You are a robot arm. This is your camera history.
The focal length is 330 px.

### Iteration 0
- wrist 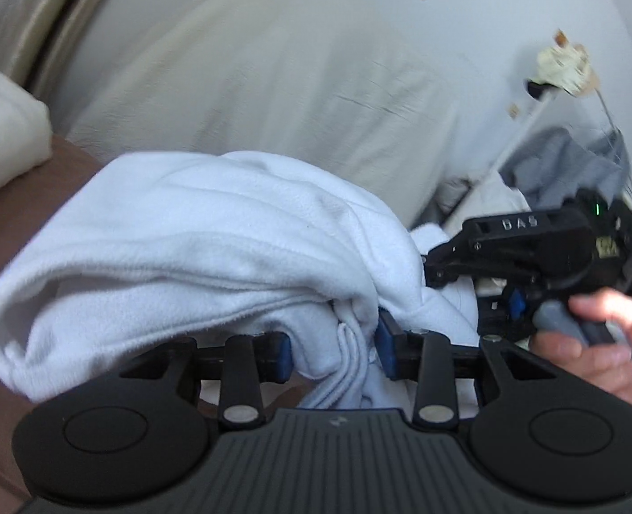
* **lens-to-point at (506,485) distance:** 40 mm
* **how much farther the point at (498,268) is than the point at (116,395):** 113 mm
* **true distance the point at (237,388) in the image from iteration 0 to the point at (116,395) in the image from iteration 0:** 30 mm

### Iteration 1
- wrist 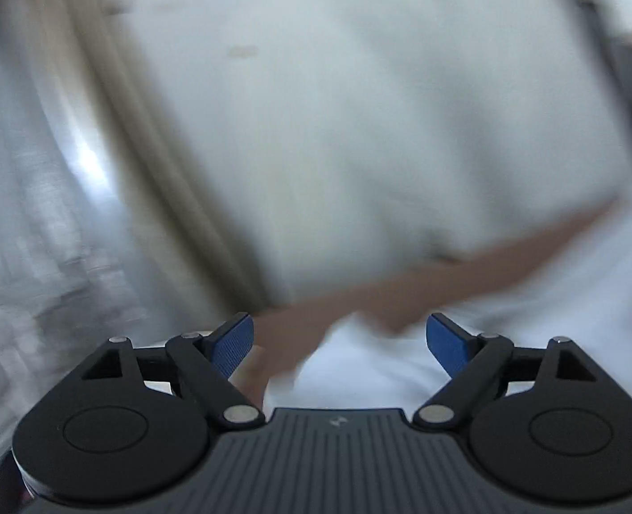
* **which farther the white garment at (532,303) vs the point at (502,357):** The white garment at (532,303)

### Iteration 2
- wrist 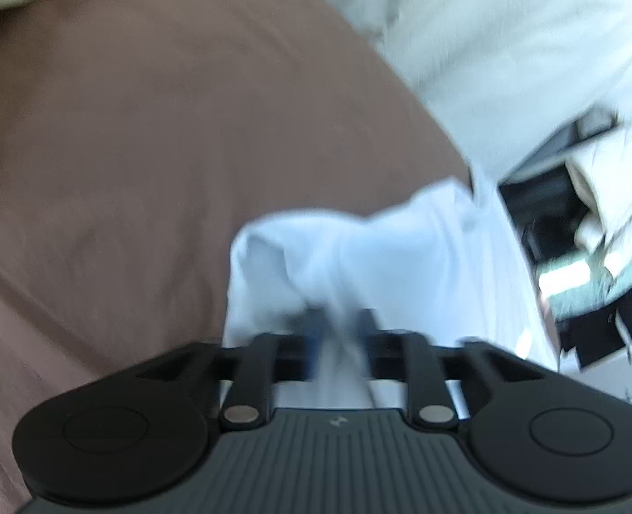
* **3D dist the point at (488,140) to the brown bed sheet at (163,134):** 730 mm
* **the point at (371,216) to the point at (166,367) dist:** 177 mm
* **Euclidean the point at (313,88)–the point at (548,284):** 1221 mm

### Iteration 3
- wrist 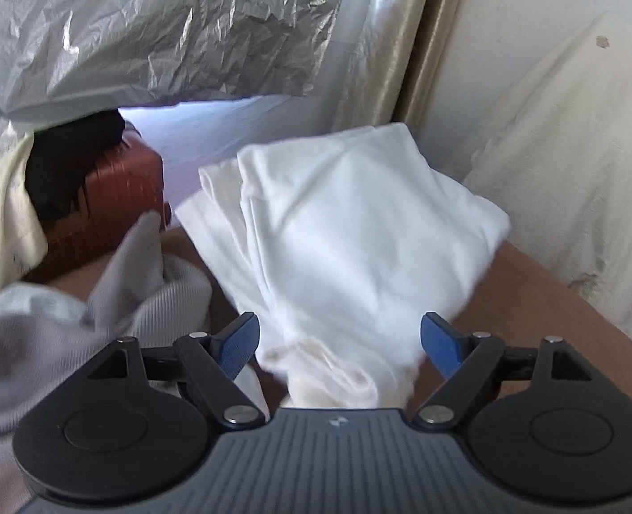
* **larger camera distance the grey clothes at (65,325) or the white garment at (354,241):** The white garment
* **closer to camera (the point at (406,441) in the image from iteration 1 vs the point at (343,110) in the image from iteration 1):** The point at (406,441) in the image from iteration 1
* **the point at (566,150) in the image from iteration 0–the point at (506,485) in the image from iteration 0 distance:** 1564 mm
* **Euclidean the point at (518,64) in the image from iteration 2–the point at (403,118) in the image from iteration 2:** 443 mm
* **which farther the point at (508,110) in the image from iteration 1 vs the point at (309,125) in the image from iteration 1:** The point at (309,125) in the image from iteration 1
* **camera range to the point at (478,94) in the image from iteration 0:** 969 mm
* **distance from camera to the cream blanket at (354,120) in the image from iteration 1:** 581 mm
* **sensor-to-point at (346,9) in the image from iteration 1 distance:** 496 mm
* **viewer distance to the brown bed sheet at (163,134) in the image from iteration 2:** 131 mm
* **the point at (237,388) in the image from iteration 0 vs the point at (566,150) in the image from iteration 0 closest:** The point at (237,388) in the image from iteration 0
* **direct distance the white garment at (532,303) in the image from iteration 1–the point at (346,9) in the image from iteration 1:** 573 mm
